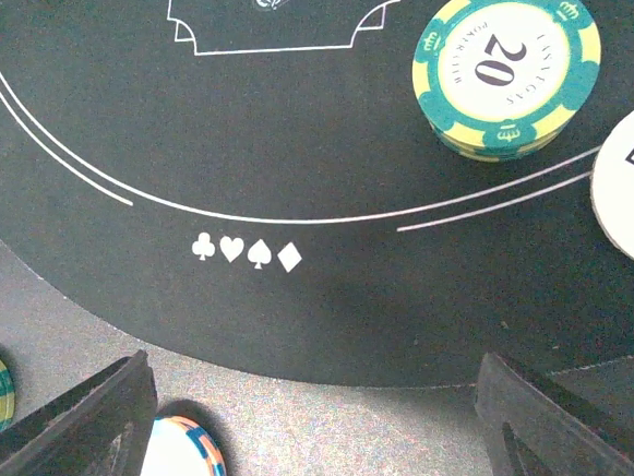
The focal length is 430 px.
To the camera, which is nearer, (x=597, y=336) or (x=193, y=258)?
(x=597, y=336)

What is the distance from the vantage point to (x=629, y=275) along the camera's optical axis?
4.31 inches

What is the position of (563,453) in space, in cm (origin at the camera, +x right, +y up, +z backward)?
(3.7, -3.2, -6.5)

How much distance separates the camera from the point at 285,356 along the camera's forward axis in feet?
0.450

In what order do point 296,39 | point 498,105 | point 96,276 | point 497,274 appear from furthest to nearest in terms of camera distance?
point 96,276
point 296,39
point 497,274
point 498,105

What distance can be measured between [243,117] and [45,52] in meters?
0.103

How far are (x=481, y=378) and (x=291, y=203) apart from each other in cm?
7.5

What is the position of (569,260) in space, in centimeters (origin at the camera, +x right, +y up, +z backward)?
(6.6, -0.6, -11.4)

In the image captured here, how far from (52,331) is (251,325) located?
92 mm

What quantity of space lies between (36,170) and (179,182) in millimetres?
72

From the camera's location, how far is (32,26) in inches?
7.02

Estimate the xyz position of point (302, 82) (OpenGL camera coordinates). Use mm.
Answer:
(-5, 51, -139)

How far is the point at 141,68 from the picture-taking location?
159mm

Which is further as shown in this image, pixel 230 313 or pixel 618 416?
pixel 230 313

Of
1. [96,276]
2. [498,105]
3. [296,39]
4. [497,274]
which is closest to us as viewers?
[498,105]

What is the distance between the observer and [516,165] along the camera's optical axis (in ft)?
0.387

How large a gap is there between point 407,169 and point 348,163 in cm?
1.8

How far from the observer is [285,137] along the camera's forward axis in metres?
0.140

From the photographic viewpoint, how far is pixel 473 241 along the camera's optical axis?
121mm

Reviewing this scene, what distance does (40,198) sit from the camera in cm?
17.2

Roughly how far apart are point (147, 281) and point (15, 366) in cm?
7.9

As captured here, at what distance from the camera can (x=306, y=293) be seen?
0.445ft
